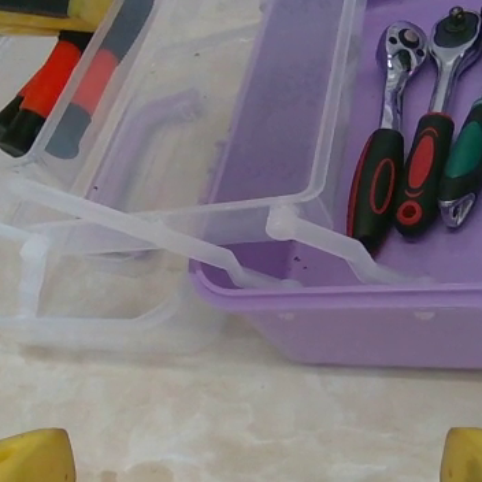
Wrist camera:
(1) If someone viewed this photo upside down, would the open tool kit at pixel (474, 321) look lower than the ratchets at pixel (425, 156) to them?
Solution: no
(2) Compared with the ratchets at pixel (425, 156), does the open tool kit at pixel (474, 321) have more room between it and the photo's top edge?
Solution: yes
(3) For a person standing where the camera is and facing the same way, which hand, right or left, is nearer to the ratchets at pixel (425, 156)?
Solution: right
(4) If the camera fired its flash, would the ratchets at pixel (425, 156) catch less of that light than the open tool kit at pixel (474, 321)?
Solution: yes
